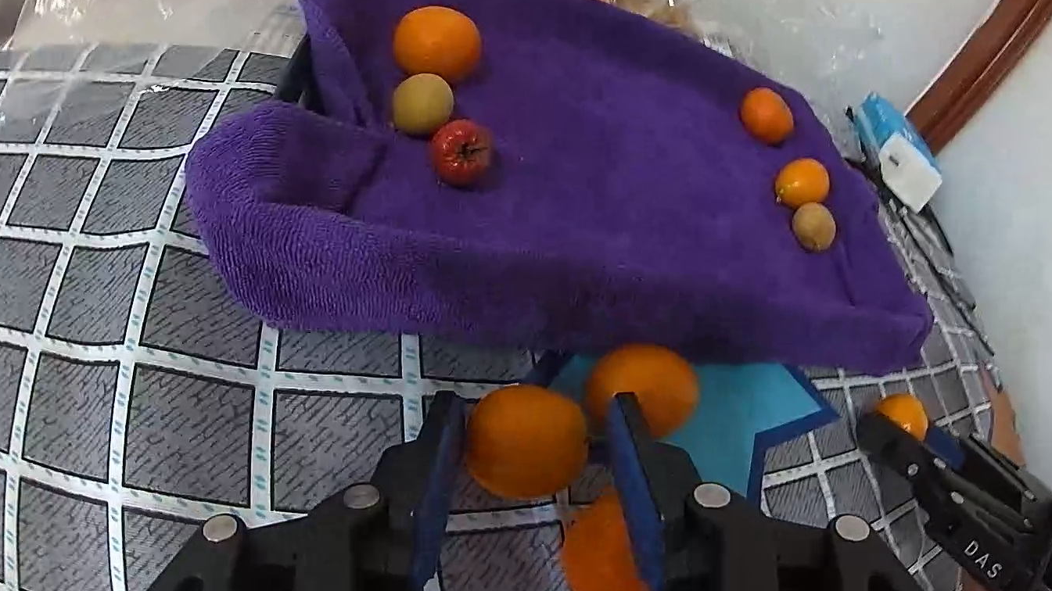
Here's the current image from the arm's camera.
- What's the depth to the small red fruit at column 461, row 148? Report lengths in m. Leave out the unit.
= 0.157
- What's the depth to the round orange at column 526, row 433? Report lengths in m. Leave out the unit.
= 0.112
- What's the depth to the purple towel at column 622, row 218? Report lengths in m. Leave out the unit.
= 0.196
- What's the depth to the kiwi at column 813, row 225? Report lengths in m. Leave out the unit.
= 0.233
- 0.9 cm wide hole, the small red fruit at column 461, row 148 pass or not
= nope
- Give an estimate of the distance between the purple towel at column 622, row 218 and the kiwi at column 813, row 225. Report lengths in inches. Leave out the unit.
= 4.9
